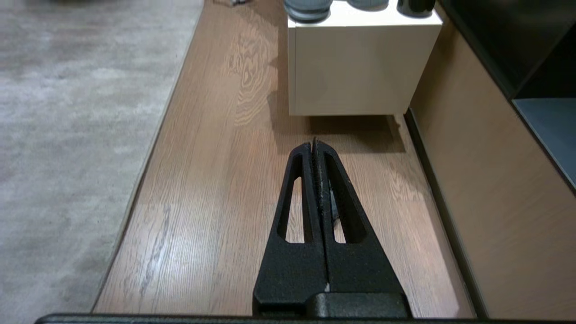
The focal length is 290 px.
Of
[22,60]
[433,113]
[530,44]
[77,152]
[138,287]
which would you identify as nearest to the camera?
[530,44]

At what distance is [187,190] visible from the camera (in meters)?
0.893

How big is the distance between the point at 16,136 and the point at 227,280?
0.942 meters

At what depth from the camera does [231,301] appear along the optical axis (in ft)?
2.298

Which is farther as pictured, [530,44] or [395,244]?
[395,244]

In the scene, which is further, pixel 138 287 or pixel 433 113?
pixel 433 113

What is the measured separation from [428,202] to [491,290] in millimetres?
287

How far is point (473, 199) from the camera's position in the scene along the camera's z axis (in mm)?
678

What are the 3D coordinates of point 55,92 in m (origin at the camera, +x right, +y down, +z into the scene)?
(-0.944, -0.267, 1.166)

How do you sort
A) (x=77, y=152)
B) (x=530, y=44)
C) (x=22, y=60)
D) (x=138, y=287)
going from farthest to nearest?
(x=22, y=60) → (x=77, y=152) → (x=138, y=287) → (x=530, y=44)

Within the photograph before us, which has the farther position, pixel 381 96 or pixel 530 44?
pixel 381 96

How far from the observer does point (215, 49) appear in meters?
1.365

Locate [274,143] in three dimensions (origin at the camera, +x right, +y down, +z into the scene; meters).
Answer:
(-0.051, -0.056, 1.011)

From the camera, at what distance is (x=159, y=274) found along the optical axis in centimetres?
74.0

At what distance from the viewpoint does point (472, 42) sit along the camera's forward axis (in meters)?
0.667

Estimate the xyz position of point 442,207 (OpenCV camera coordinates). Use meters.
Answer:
(0.429, 0.135, 0.813)

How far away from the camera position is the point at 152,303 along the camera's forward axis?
69.7 centimetres

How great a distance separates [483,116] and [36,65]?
1701 millimetres

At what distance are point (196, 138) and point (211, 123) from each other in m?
0.083

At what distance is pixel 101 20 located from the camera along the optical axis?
152.1 centimetres

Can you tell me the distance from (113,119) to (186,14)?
0.809 meters

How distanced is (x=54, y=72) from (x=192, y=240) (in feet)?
3.466

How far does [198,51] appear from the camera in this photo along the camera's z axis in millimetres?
1355
